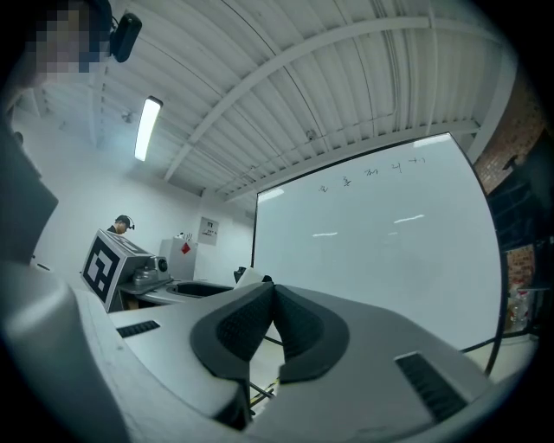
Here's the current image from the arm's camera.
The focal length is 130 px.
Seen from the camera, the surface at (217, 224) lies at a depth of 112.4 in.
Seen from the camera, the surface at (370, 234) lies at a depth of 17.1 in.
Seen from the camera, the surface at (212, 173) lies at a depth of 92.0 in.
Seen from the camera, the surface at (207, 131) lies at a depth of 56.6 in.
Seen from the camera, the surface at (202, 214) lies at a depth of 103.4 in.
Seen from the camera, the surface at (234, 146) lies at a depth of 69.8 in.
